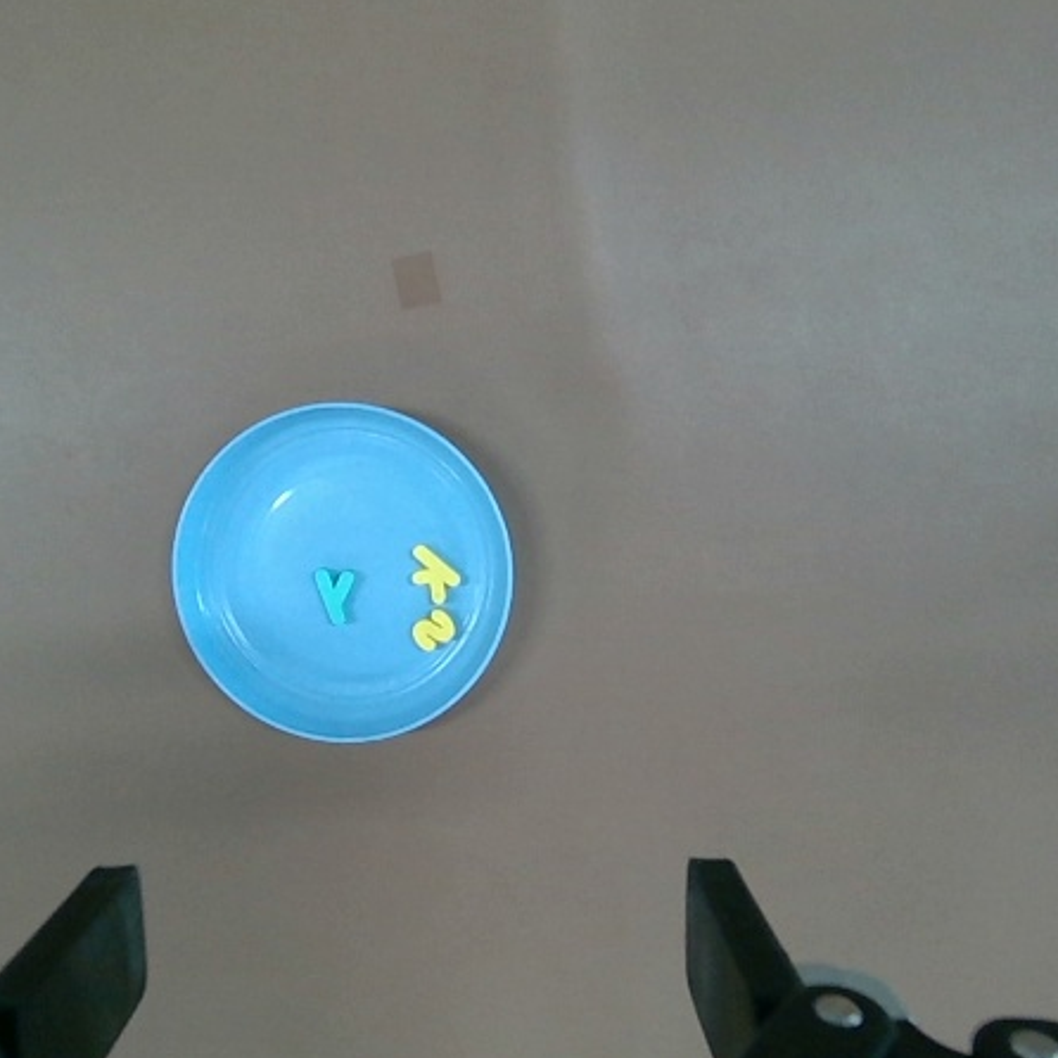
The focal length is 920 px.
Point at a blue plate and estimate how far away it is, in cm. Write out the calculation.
Pixel: (340, 534)
Edges: (174, 572), (511, 572)
Span in pixels = 511 − 174 = 337 px
True span ≈ 19.6 cm
Depth = focal length × true span / span in pixels = 920 × 19.6 / 337 = 53.5 cm
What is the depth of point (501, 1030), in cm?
57.8
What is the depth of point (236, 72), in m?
0.53
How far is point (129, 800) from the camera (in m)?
0.57
